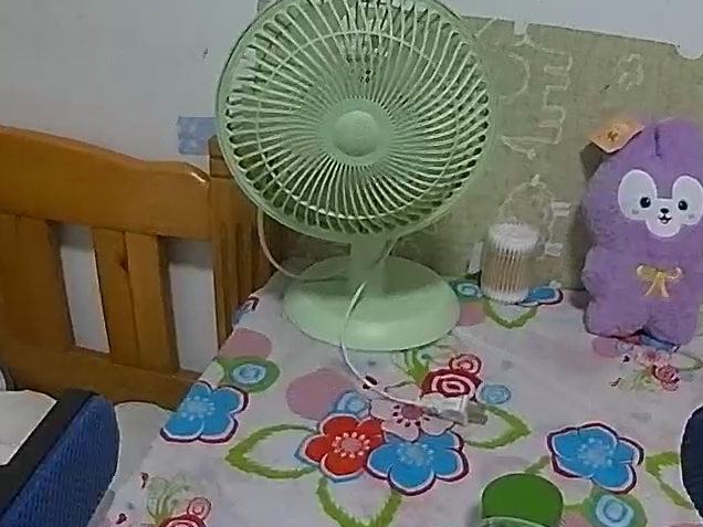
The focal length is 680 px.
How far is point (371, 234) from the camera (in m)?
0.558
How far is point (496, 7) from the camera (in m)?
0.661
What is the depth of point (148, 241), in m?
0.758
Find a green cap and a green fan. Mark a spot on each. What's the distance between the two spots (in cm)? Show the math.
Green cap: pixel (527, 498), depth: about 37.4 cm
Green fan: pixel (355, 104), depth: about 48.8 cm
Gap in the image plane: about 27.0 cm
Depth gap = 48.8 - 37.4 = 11.4 cm
Distance = sqrt(gap in the image plane^2 + depth gap^2) = sqrt(27.0^2 + 11.4^2) = 29.3 cm
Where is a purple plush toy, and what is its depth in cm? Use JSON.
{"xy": [650, 193], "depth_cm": 62.7}
